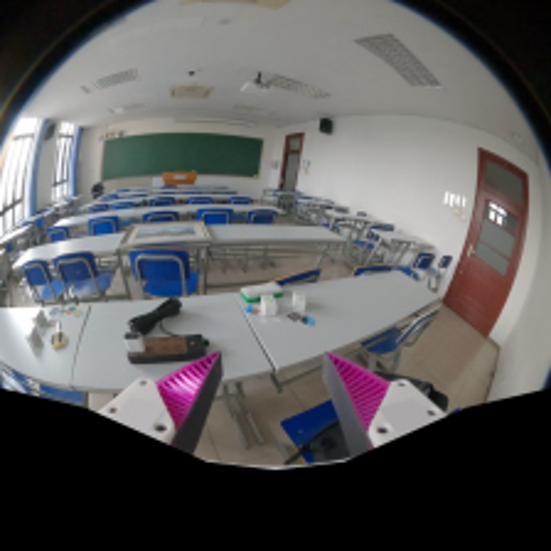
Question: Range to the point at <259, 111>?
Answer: 4.71 m

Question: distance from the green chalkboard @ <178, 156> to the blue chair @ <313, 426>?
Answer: 7.36 m

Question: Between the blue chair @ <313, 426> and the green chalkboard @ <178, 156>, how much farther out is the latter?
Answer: 4.92 m

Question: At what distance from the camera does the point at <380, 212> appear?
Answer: 3.80 m

